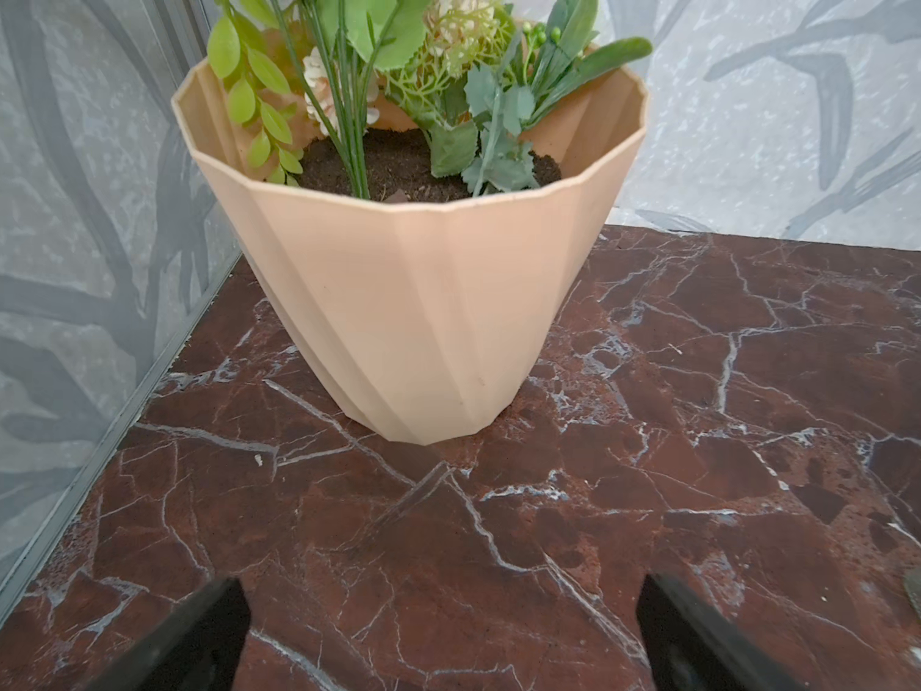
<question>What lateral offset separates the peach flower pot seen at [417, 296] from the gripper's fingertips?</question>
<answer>left 0.9 cm</answer>
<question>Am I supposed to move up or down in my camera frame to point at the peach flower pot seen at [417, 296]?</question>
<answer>up</answer>
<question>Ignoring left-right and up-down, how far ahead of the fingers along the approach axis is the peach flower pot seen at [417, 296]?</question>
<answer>approximately 8.0 cm</answer>
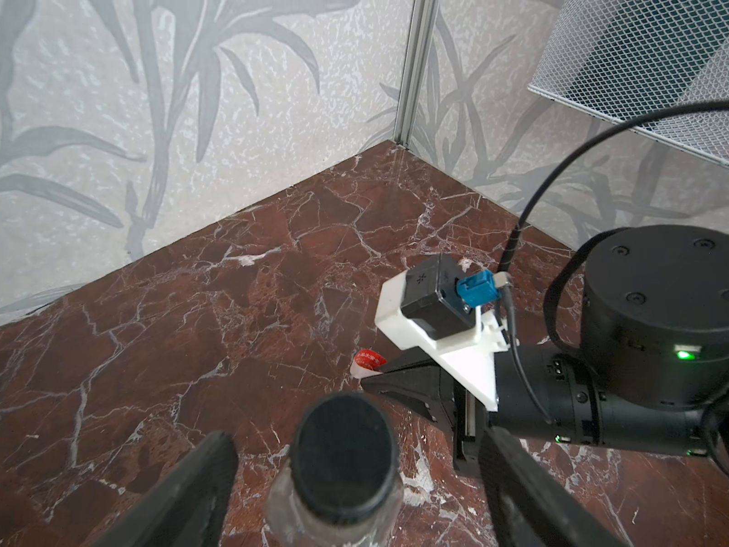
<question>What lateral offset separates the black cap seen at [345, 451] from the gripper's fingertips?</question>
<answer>left 0.3 cm</answer>
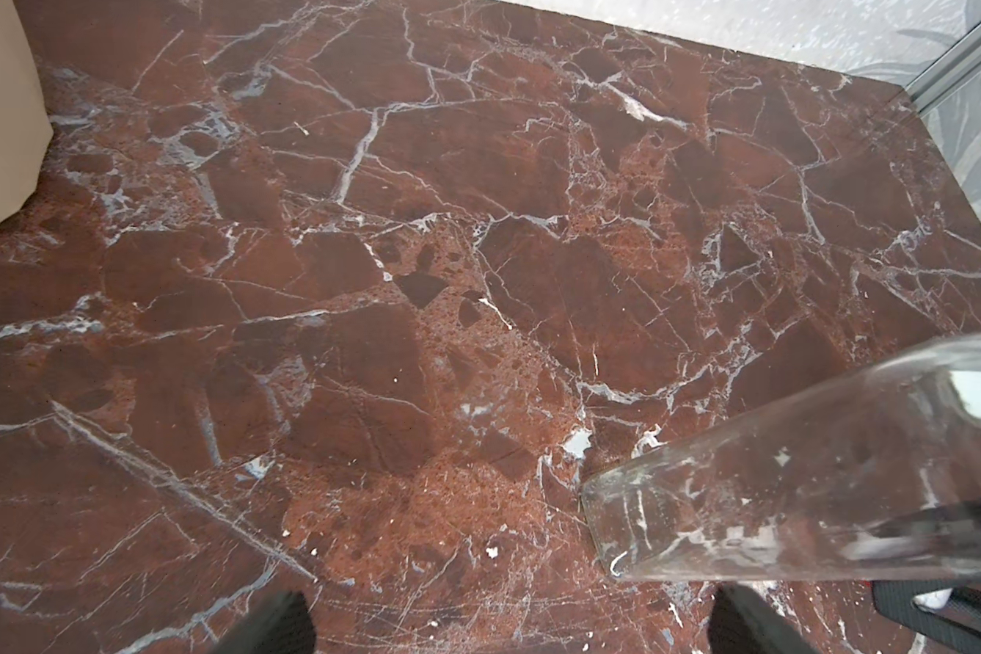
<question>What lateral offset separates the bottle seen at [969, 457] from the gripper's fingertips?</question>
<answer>right 11.5 cm</answer>
